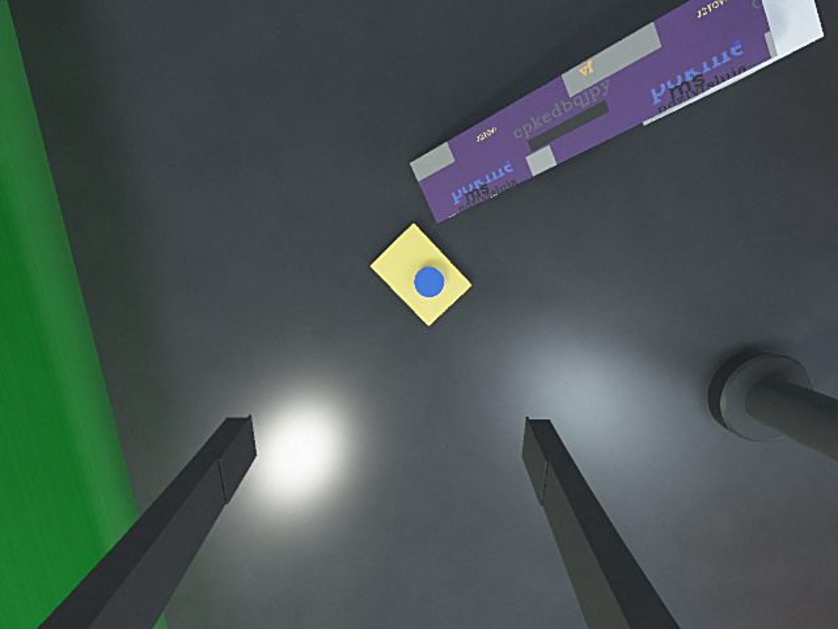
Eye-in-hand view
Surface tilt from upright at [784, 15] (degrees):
90
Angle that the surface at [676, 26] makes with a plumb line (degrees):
69
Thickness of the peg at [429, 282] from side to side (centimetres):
2.8
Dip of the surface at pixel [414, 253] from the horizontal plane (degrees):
0
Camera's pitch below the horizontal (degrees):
80
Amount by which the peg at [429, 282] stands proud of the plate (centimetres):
0.9
